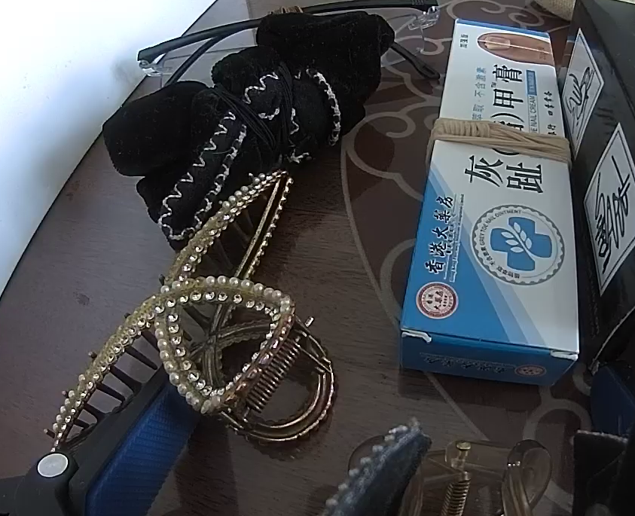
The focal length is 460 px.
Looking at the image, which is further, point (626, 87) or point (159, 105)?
point (159, 105)

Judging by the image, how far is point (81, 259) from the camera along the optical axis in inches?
5.99

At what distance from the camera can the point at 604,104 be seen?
3.76 inches

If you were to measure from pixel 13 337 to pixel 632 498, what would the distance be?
184 millimetres

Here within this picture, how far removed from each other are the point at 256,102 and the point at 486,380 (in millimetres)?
101

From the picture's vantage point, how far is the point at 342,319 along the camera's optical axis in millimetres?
127

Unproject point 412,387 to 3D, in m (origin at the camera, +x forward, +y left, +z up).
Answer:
(0.114, -0.023, -0.033)

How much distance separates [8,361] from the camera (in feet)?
0.438

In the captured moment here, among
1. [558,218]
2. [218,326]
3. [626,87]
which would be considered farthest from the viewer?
[218,326]

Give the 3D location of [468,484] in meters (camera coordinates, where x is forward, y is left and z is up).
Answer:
(0.093, -0.033, -0.053)

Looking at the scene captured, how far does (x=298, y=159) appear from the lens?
13.8 centimetres

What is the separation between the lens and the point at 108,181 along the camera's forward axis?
0.172m

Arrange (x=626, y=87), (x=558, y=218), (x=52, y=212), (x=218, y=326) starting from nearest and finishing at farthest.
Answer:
(x=626, y=87)
(x=558, y=218)
(x=218, y=326)
(x=52, y=212)

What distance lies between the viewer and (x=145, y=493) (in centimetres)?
8.3

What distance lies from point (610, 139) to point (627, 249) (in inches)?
1.17

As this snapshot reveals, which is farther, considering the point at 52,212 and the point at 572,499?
the point at 52,212

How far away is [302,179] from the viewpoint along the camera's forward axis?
157mm

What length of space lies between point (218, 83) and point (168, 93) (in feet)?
0.053

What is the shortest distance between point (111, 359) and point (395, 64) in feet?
0.528

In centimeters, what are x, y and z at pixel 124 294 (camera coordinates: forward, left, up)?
(14.2, 6.3, -1.2)

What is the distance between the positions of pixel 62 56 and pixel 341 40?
11.2 cm

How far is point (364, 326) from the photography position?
4.91 inches
